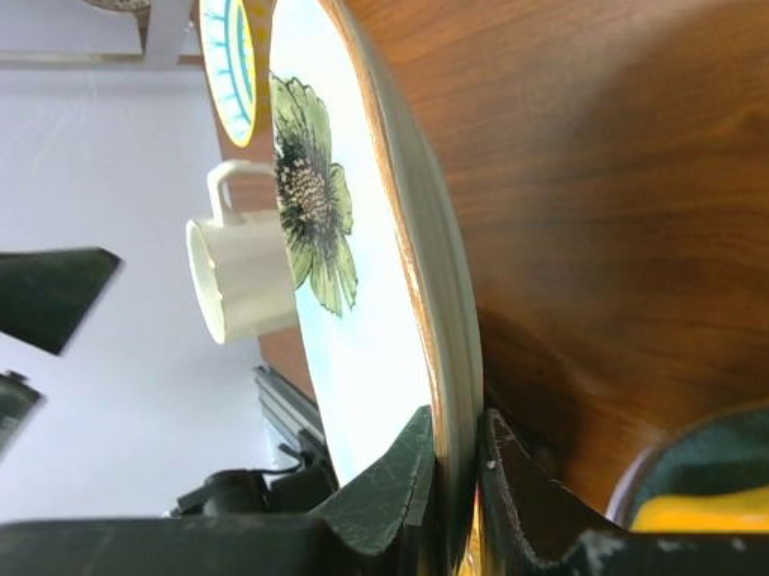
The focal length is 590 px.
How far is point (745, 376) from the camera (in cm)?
20.2
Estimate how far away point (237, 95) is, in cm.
47.0
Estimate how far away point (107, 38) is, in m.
0.66
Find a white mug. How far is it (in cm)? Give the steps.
Pixel: (240, 268)
Opposite edges: (221, 164), (253, 335)
Size in the image = √((253 - 221)² + (335 - 164)²) = 174 px
Physical size ≈ 10.7 cm
Distance = focal length · physical size / size in the image = 590 · 10.7 / 174 = 36.3 cm
